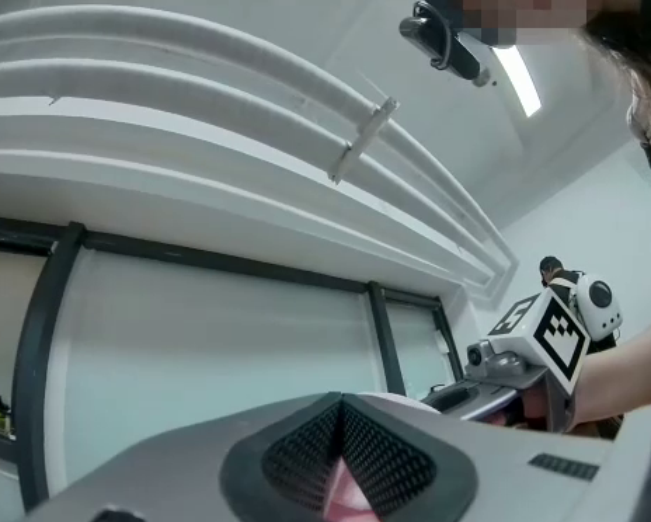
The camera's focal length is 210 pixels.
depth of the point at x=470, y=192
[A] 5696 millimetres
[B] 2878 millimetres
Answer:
B
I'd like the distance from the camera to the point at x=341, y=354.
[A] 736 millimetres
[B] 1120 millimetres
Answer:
B
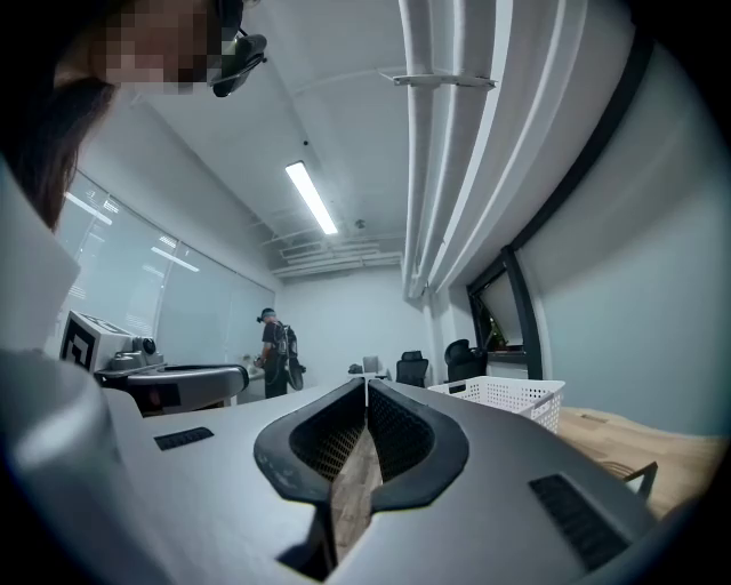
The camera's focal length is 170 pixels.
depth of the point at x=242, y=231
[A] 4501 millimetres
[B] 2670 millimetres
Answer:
B
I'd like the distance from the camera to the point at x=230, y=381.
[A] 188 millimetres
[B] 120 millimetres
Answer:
B
